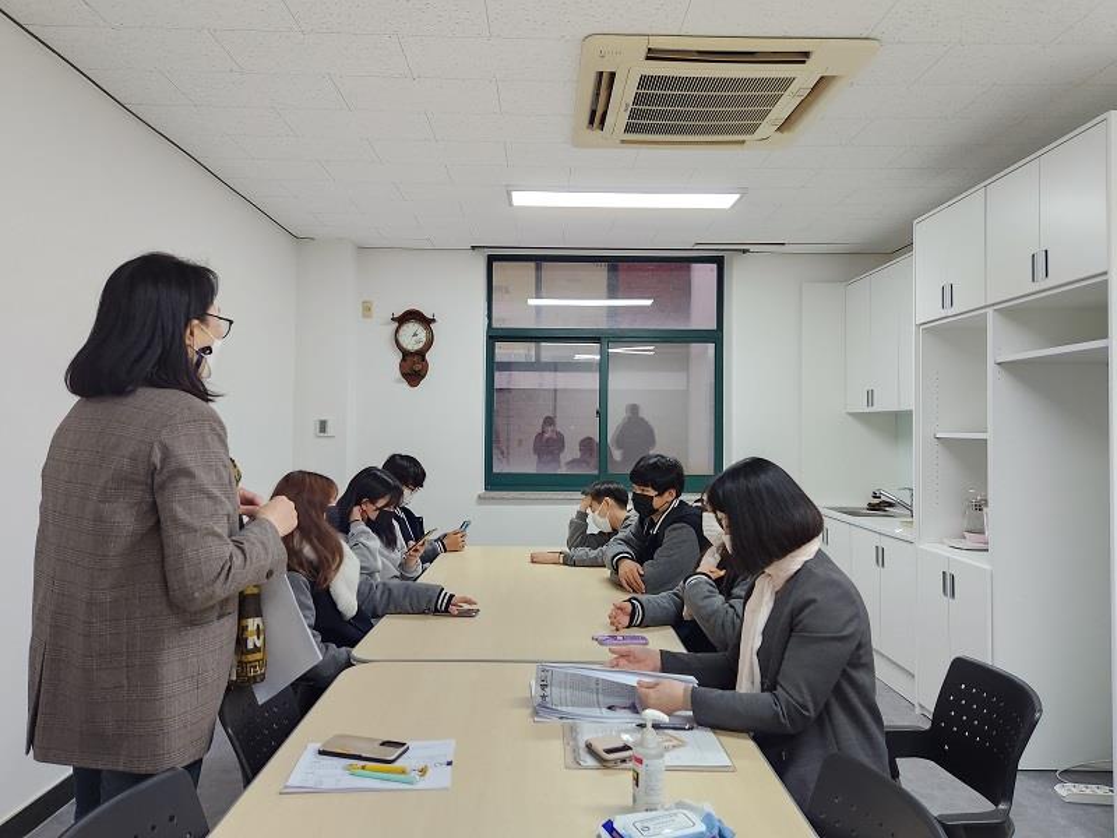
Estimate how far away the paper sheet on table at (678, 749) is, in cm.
158.0
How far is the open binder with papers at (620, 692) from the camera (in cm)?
181.8
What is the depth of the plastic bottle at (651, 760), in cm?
129.5
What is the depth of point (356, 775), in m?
1.454
